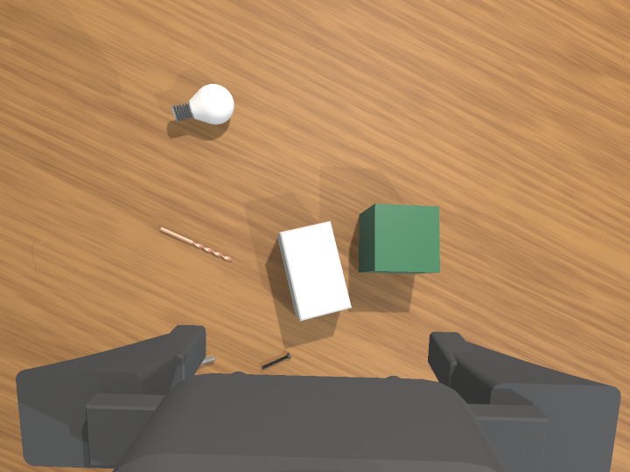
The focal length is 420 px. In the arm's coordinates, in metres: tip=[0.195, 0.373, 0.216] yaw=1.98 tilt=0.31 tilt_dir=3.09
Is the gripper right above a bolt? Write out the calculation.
Bolt: pixel (276, 361)
Spot straight below the gripper: (284, 310)
Gap right in the picture ≈ -0.004 m
Gap up in the picture ≈ -0.040 m
Picture right, in the arm's axes = (cos(yaw), sin(yaw)) = (cos(1.98), sin(1.98)) = (-0.398, 0.917)
Picture up, in the arm's axes = (-sin(yaw), cos(yaw)) = (-0.917, -0.398)
Move = gap right · picture right + gap up · picture up = -0.004 · (-0.398, 0.917) + (-0.040) · (-0.917, -0.398) = (0.038, 0.012) m
Goal = tip + move = (0.195, 0.373) + (0.038, 0.012) = (0.233, 0.385) m
Distance to move = √(0.038² + 0.012²) = 0.040 m
Lined up (within 0.02 m)? 0.040 ≥ 0.02, so no
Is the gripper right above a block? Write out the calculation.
Block: pixel (313, 271)
Spot straight below the gripper: (284, 310)
Gap right in the picture ≈ 0.019 m
Gap up in the picture ≈ 0.030 m
Picture right, in the arm's axes = (cos(yaw), sin(yaw)) = (cos(1.98), sin(1.98)) = (-0.398, 0.917)
Picture up, in the arm's axes = (-sin(yaw), cos(yaw)) = (-0.917, -0.398)
Move = gap right · picture right + gap up · picture up = 0.019 · (-0.398, 0.917) + 0.030 · (-0.917, -0.398) = (-0.035, 0.005) m
Goal = tip + move = (0.195, 0.373) + (-0.035, 0.005) = (0.160, 0.378) m
Distance to move = √((-0.035)² + 0.005²) = 0.035 m
Lined up (within 0.02 m)? 0.035 ≥ 0.02, so no
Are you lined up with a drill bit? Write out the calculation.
Drill bit: pixel (192, 242)
Spot straight below the gripper: (284, 310)
Gap right in the picture ≈ -0.074 m
Gap up in the picture ≈ 0.052 m
Picture right, in the arm's axes = (cos(yaw), sin(yaw)) = (cos(1.98), sin(1.98)) = (-0.398, 0.917)
Picture up, in the arm's axes = (-sin(yaw), cos(yaw)) = (-0.917, -0.398)
Move = gap right · picture right + gap up · picture up = -0.074 · (-0.398, 0.917) + 0.052 · (-0.917, -0.398) = (-0.018, -0.089) m
Goal = tip + move = (0.195, 0.373) + (-0.018, -0.089) = (0.177, 0.284) m
Distance to move = √((-0.018)² + (-0.089)²) = 0.091 m
Lined up (within 0.02 m)? 0.091 ≥ 0.02, so no
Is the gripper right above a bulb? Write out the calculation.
Bulb: pixel (206, 106)
Spot straight below the gripper: (284, 310)
Gap right in the picture ≈ -0.065 m
Gap up in the picture ≈ 0.152 m
Picture right, in the arm's axes = (cos(yaw), sin(yaw)) = (cos(1.98), sin(1.98)) = (-0.398, 0.917)
Picture up, in the arm's axes = (-sin(yaw), cos(yaw)) = (-0.917, -0.398)
Move = gap right · picture right + gap up · picture up = -0.065 · (-0.398, 0.917) + 0.152 · (-0.917, -0.398) = (-0.114, -0.120) m
Goal = tip + move = (0.195, 0.373) + (-0.114, -0.120) = (0.081, 0.253) m
Distance to move = √((-0.114)² + (-0.120)²) = 0.166 m
Lined up (within 0.02 m)? 0.166 ≥ 0.02, so no
